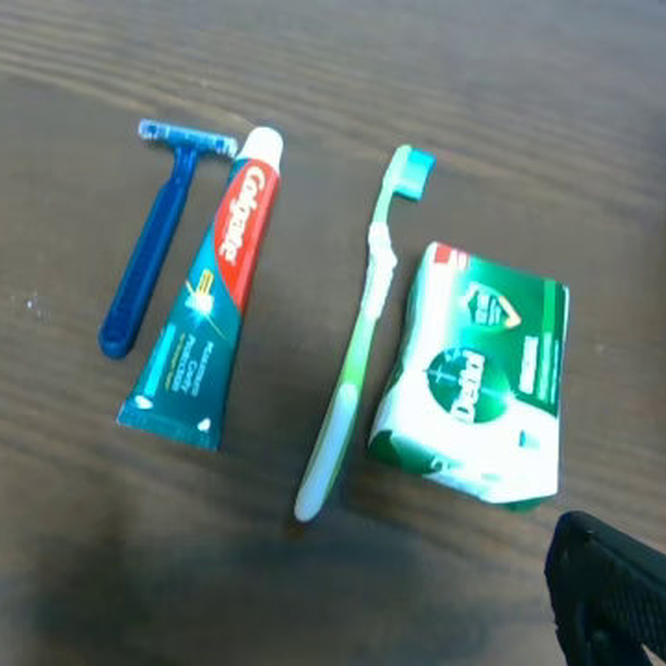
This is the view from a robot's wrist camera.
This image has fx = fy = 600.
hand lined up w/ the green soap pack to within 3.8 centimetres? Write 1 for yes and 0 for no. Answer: 0
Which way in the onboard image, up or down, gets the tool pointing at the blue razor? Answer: up
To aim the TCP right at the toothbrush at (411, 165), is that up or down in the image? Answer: up
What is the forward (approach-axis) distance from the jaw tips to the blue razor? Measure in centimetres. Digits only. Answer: 21.2
